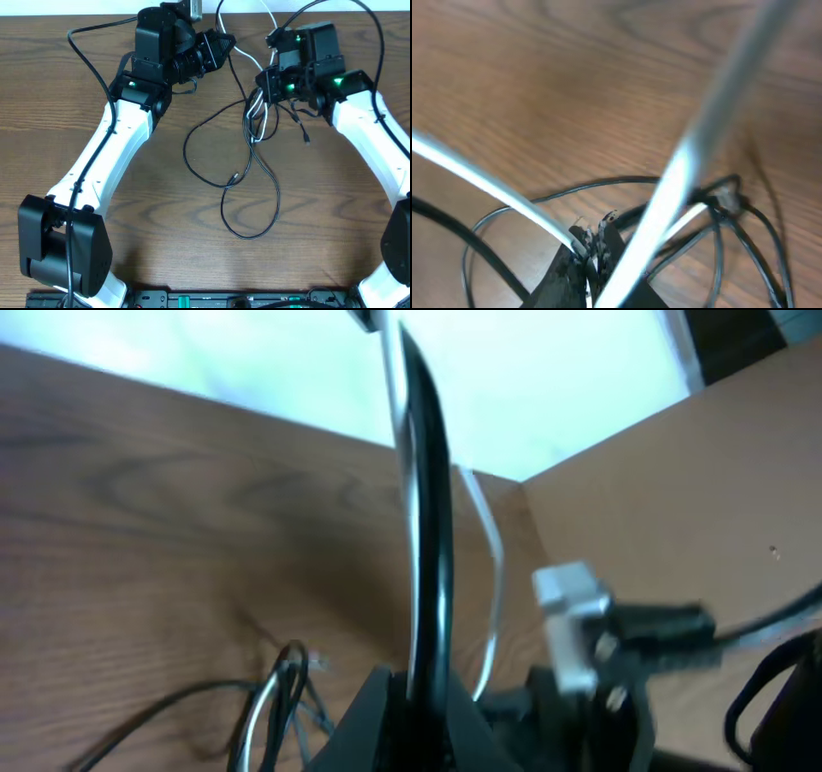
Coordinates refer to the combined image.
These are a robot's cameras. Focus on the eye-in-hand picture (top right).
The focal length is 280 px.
| estimated depth of point column 670, row 247 | 9.8 inches |
| camera depth of point column 444, row 74 | 14.7 inches |
| real distance point column 503, row 97 to point column 608, row 53 | 5.6 inches |
| point column 652, row 39 camera range | 11.8 inches |
